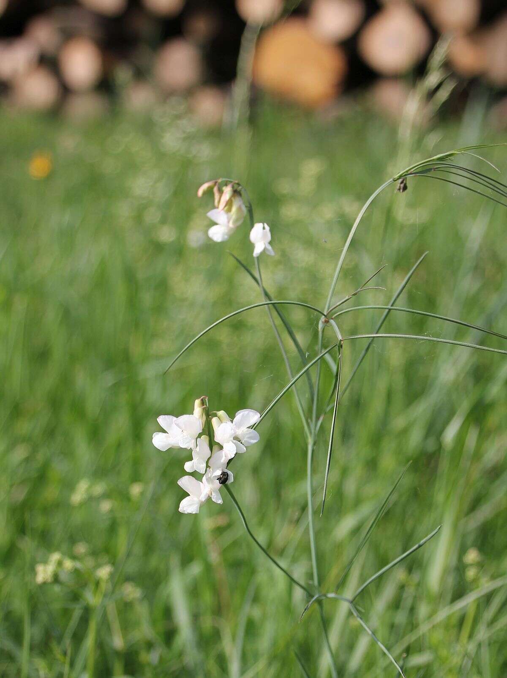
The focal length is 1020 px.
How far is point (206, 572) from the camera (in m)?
0.695
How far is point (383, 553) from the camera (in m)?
0.718
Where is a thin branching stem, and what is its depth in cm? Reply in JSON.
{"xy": [260, 544], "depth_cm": 50.8}
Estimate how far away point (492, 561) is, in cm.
72.7
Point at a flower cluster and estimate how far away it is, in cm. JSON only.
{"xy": [207, 449], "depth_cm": 42.5}
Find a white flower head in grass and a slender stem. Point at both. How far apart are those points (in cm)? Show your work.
White flower head in grass: at (224, 210), depth ≈ 48.6 cm
Slender stem: at (350, 241), depth ≈ 41.7 cm
Offset across the image ≈ 5.7 cm
Depth offset = 48.6 - 41.7 = 6.9 cm
Distance = sqrt(offset across the image^2 + depth offset^2) = sqrt(5.7^2 + 6.9^2) = 8.9 cm
